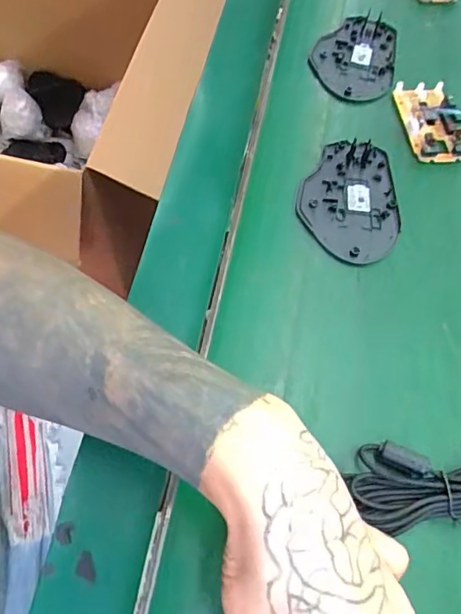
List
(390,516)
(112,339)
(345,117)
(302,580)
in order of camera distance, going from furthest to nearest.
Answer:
1. (345,117)
2. (390,516)
3. (112,339)
4. (302,580)

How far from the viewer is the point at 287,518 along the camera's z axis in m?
0.187

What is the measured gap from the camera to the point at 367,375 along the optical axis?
12.46 inches

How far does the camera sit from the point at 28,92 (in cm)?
88.7

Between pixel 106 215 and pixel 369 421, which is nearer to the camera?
pixel 369 421

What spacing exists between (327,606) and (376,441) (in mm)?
124

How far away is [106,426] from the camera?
22.9cm

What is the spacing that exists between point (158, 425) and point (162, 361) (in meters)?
0.031

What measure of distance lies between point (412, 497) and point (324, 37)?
400mm

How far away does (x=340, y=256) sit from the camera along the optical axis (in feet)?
1.179

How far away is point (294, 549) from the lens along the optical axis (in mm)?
185

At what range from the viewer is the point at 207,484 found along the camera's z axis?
7.95 inches

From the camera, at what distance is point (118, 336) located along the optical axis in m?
0.231

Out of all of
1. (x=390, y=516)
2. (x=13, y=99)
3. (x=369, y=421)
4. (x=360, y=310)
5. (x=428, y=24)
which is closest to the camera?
(x=390, y=516)

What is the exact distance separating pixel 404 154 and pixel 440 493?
0.265 metres

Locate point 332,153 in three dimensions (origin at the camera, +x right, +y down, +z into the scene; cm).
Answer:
(8.0, -12.1, 40.1)

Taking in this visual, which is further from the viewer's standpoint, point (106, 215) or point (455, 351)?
point (106, 215)

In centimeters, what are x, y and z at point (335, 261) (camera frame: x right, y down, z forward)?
(7.4, -3.2, 35.7)

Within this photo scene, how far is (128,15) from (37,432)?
687 mm

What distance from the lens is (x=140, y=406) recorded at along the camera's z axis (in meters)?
0.212

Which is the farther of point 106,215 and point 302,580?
point 106,215

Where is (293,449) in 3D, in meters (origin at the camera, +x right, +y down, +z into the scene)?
(0.025, 0.057, 0.202)

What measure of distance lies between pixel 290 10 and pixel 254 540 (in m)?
0.492
